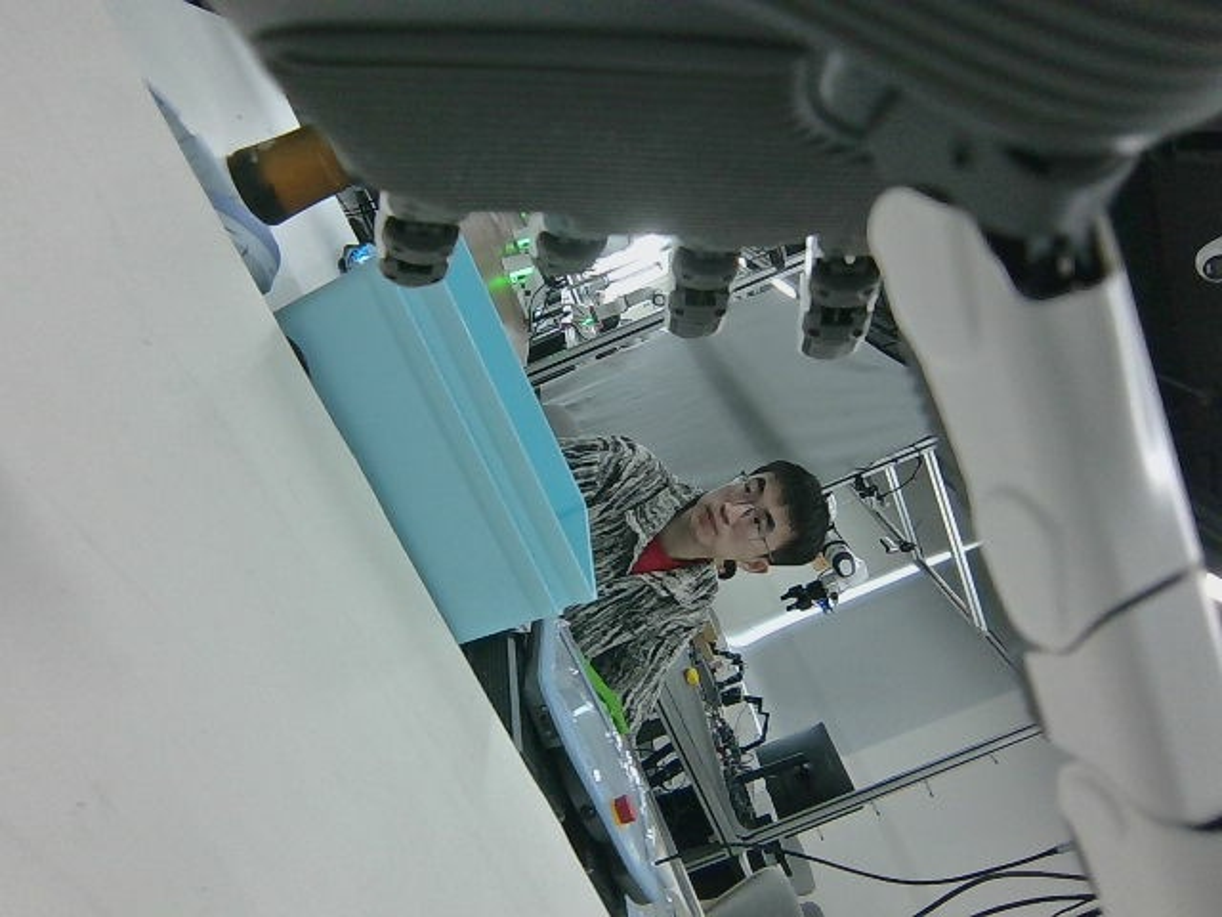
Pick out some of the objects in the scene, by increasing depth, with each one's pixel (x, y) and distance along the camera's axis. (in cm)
- light blue plastic bin: [426, 388]; 66.0 cm
- brown bottle: [277, 178]; 89.6 cm

